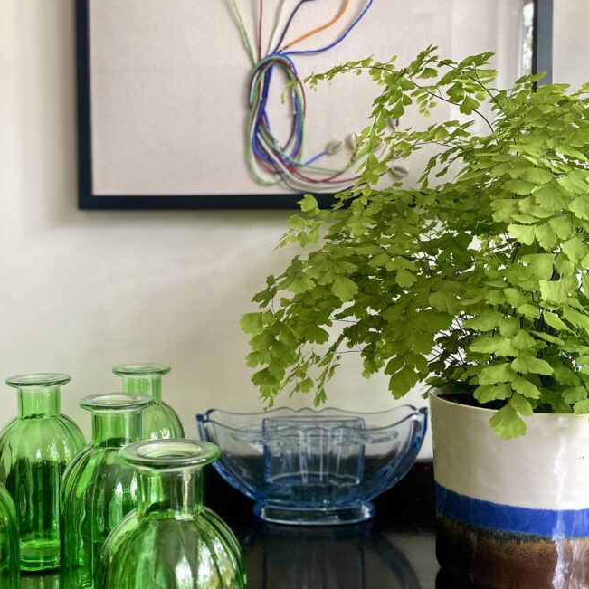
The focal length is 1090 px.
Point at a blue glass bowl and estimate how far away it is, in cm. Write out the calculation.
Location: (315, 459)
Edge pixels: (214, 462), (416, 455)
Size in pixels = sqrt((416 - 214)^2 + (462 - 455)^2) = 202 px
Actual size: about 15.3 cm
Distance from the camera = focal length * actual size / size in pixels = 1090 * 15.3 / 202 = 82.6 cm
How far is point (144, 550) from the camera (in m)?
0.564
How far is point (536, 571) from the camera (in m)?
0.673
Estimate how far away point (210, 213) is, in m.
0.883
